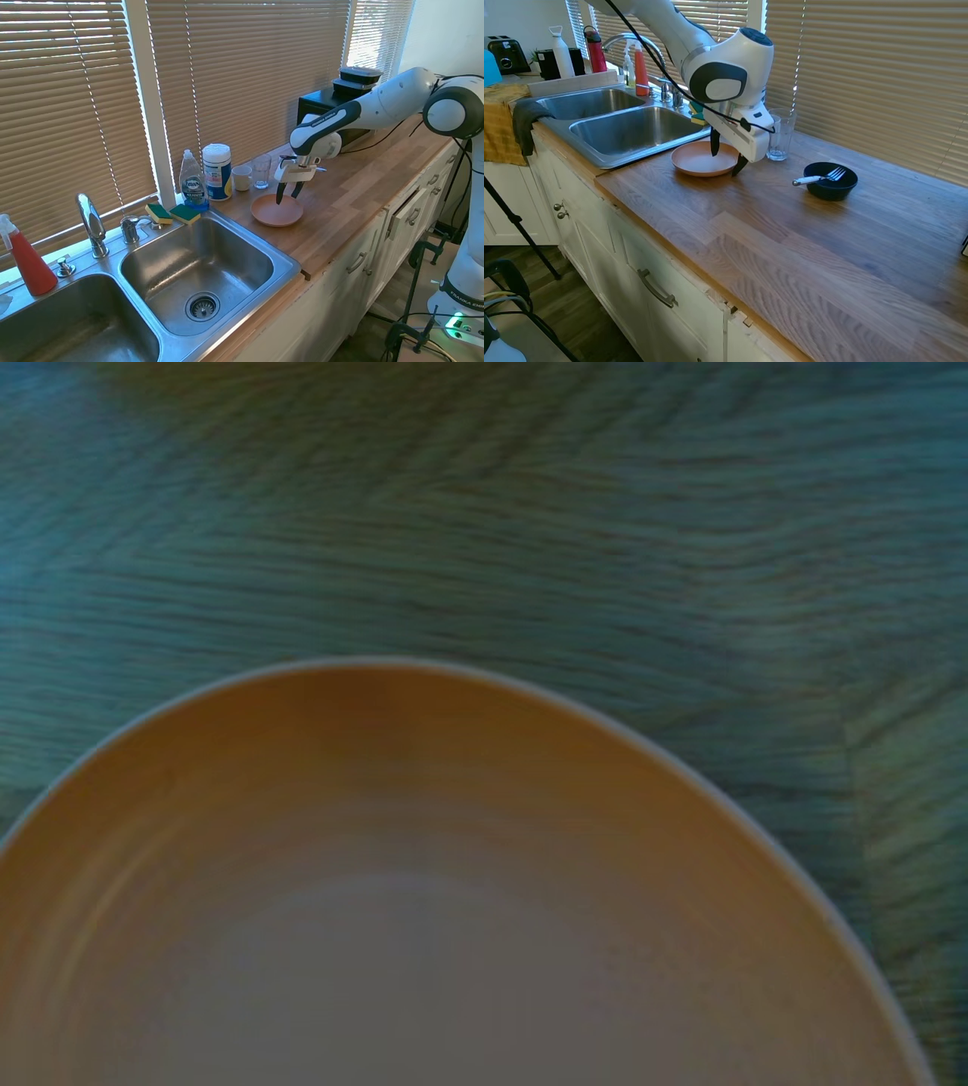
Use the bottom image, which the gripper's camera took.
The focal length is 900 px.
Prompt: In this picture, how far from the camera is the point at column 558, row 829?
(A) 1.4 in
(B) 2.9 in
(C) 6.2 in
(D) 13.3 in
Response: (C)

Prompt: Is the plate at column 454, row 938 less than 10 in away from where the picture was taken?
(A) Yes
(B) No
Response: (A)

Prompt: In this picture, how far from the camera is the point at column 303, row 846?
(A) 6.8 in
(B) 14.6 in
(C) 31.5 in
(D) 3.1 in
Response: (A)

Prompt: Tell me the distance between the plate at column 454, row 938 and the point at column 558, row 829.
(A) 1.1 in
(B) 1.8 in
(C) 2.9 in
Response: (A)

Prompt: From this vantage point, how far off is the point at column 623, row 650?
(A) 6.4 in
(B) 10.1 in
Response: (A)

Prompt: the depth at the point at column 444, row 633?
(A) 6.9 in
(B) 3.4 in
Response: (A)

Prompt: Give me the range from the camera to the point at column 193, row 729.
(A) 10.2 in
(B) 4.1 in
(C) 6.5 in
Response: (C)

